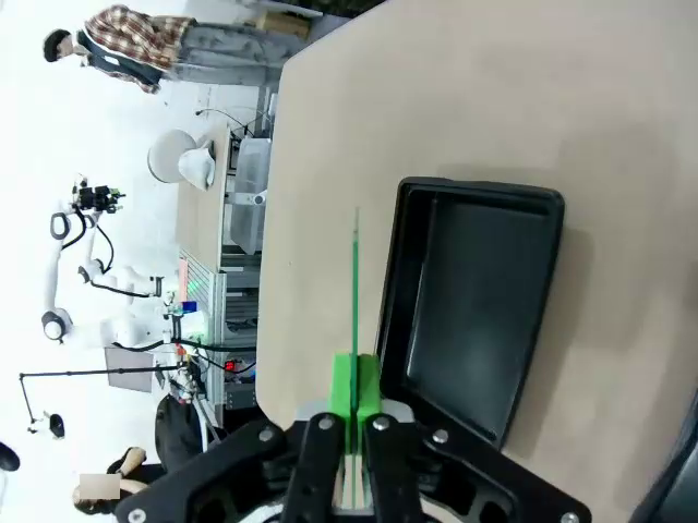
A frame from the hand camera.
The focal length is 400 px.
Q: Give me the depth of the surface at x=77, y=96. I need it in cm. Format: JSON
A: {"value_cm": 227.6}
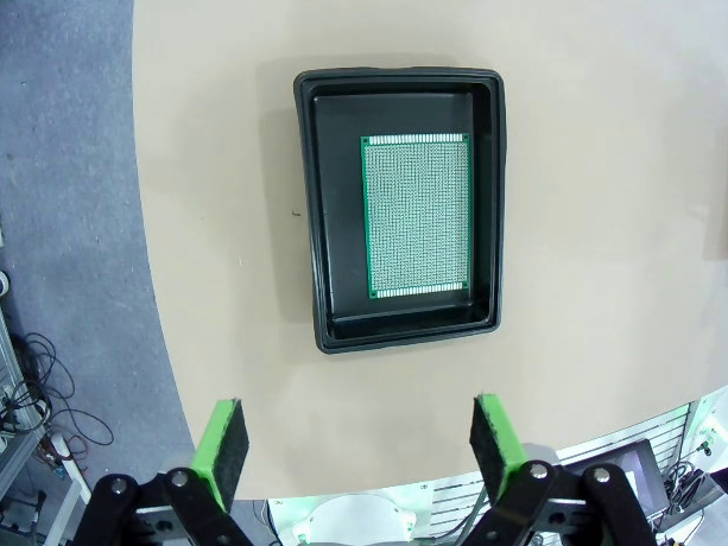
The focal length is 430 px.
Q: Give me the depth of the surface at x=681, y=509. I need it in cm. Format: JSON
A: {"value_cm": 74.7}
